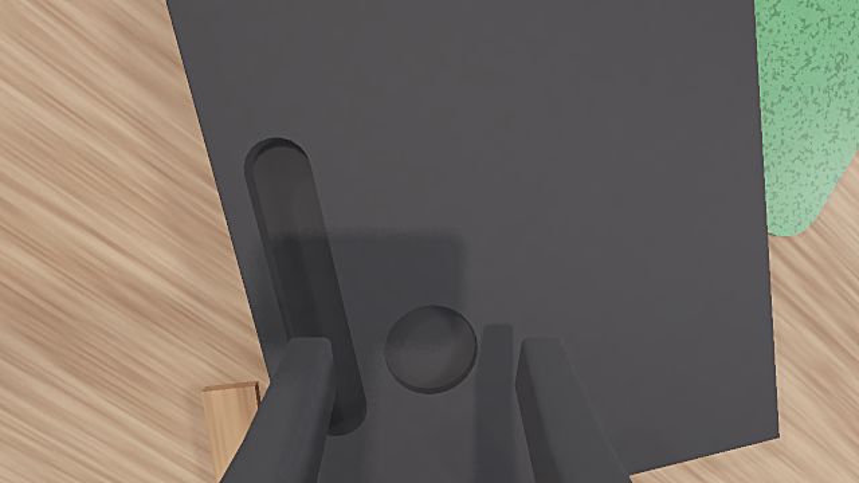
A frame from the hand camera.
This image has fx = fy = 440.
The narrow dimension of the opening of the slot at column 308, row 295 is 1.8 cm.
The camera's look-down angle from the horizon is 79°.
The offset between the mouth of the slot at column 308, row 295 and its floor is 0.8 cm.
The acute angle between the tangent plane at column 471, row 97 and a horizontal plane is 0°.
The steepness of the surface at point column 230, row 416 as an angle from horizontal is 0°.
